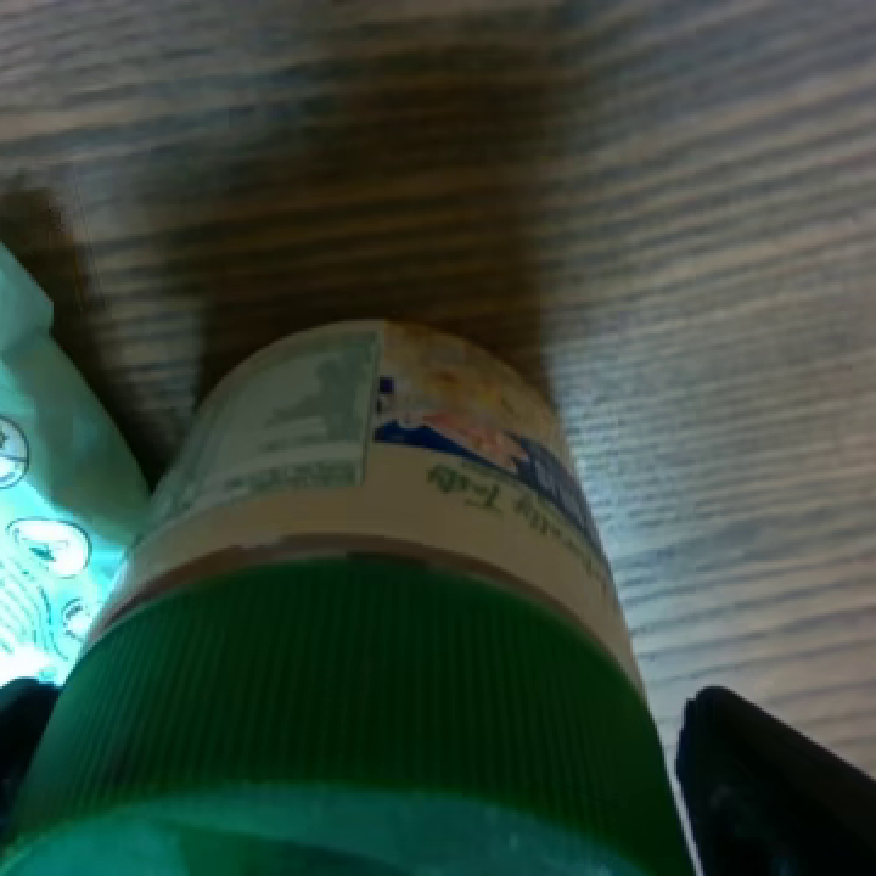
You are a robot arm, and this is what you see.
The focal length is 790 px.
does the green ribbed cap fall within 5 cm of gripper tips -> Yes.
